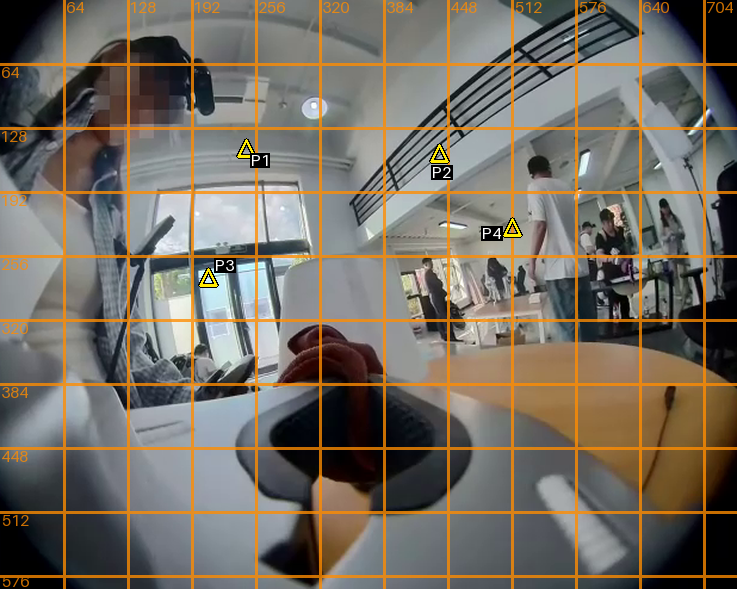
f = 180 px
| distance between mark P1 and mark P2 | 3.98 m |
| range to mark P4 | 4.56 m |
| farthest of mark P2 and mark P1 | mark P1 |
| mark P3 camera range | 2.84 m |
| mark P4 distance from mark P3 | 8.04 m |
